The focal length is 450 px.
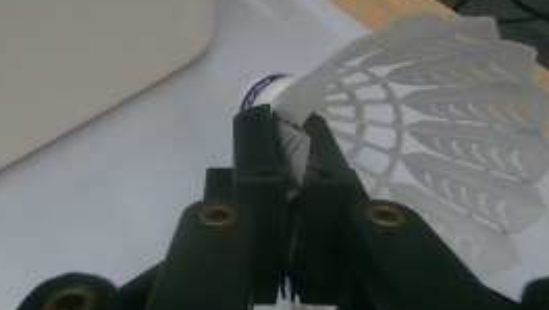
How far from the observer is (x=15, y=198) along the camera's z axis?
25.2 centimetres

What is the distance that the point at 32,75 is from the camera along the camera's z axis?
0.214 m

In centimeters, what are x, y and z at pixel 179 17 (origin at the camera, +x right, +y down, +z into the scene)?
(-5.7, -8.2, 26.2)

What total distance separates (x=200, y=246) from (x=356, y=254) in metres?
0.023

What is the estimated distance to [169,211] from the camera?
0.259 meters

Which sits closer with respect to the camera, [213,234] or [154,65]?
[213,234]

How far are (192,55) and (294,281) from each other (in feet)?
0.790

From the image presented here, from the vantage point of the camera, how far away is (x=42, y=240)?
0.793ft

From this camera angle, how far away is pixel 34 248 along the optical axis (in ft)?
0.784

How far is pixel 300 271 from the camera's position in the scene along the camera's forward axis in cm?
8.4

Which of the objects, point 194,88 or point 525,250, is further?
point 194,88

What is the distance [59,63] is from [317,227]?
0.632 ft

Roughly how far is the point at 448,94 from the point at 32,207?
225 millimetres

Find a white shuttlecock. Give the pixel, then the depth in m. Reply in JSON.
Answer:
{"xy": [423, 130], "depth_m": 0.163}

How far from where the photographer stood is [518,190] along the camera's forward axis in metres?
0.143

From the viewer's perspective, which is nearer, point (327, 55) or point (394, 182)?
point (394, 182)

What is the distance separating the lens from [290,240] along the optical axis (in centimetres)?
8.6

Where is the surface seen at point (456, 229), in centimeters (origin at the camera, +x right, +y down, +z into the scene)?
(6.0, 2.4, 15.9)
